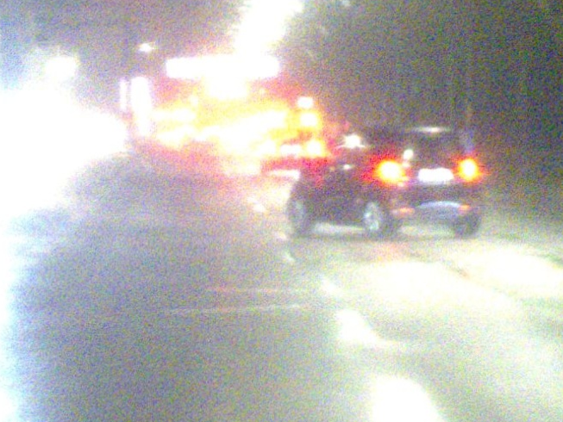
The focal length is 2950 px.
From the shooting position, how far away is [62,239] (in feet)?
139

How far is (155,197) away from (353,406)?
26454 millimetres

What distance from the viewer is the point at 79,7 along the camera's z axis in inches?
1661

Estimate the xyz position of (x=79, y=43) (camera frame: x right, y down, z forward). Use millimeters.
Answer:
(-2891, -2382, 42263)

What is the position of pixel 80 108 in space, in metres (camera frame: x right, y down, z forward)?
(-2.88, -1.45, 42.25)

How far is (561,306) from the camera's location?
24.1 m

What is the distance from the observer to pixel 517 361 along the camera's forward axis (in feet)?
62.0

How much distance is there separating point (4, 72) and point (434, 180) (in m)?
6.74

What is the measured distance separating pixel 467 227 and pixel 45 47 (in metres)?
6.99

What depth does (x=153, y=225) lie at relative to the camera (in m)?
42.2

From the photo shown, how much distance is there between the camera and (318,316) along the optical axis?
2226cm

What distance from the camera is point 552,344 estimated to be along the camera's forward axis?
67.7 ft

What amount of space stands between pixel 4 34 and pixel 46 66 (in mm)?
764

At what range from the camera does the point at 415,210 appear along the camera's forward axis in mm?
39661

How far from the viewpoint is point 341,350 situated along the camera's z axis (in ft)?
65.2

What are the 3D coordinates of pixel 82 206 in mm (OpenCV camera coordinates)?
(-2846, -68, 42187)
